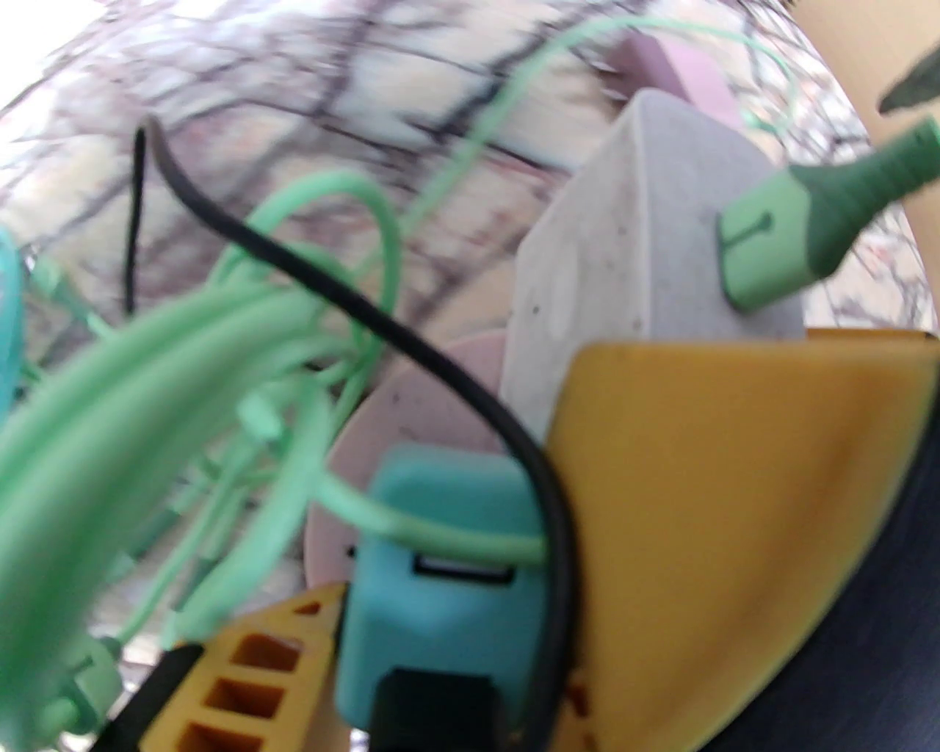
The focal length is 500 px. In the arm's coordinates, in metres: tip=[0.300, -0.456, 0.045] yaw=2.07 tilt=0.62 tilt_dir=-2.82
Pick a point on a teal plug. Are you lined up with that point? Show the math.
Teal plug: pixel (439, 586)
Where the gripper would land if it went straight down: (404, 589)
Gap right in the image ≈ -0.001 m
Gap up in the image ≈ 0.013 m
Image right, in the arm's axes = (cos(yaw), sin(yaw)) = (cos(2.07), sin(2.07)) = (-0.479, 0.878)
Image up, in the arm's axes = (-sin(yaw), cos(yaw)) = (-0.878, -0.479)
Move = gap right · image right + gap up · image up = -0.001 · (-0.479, 0.878) + 0.013 · (-0.878, -0.479) = (-0.011, -0.007) m
New position = tip + move = (0.300, -0.456) + (-0.011, -0.007) = (0.289, -0.463) m
Length of the move = √((-0.011)² + (-0.007)²) = 0.013 m
Lined up (within 0.02 m)? 0.013 < 0.02, so yes
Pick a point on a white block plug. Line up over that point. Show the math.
White block plug: pixel (631, 258)
Where the gripper would land if it went straight down: (404, 589)
Gap right in the image ≈ 0.022 m
Gap up in the image ≈ 0.052 m
Image right, in the arm's axes = (cos(yaw), sin(yaw)) = (cos(2.07), sin(2.07)) = (-0.479, 0.878)
Image up, in the arm's axes = (-sin(yaw), cos(yaw)) = (-0.878, -0.479)
Move = gap right · image right + gap up · image up = 0.022 · (-0.479, 0.878) + 0.052 · (-0.878, -0.479) = (-0.056, -0.006) m
New position = tip + move = (0.300, -0.456) + (-0.056, -0.006) = (0.244, -0.462) m
Length of the move = √((-0.056)² + (-0.006)²) = 0.056 m
Lined up before moving (within 0.02 m)? 0.056 ≥ 0.02, so no
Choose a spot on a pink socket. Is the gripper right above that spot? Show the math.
Pink socket: pixel (412, 410)
Where the gripper would land if it went straight down: (404, 589)
Gap right in the image ≈ 0.004 m
Gap up in the image ≈ 0.037 m
Image right, in the arm's axes = (cos(yaw), sin(yaw)) = (cos(2.07), sin(2.07)) = (-0.479, 0.878)
Image up, in the arm's axes = (-sin(yaw), cos(yaw)) = (-0.878, -0.479)
Move = gap right · image right + gap up · image up = 0.004 · (-0.479, 0.878) + 0.037 · (-0.878, -0.479) = (-0.034, -0.014) m
New position = tip + move = (0.300, -0.456) + (-0.034, -0.014) = (0.266, -0.470) m
Length of the move = √((-0.034)² + (-0.014)²) = 0.037 m
Lined up (within 0.02 m)? 0.037 ≥ 0.02, so no
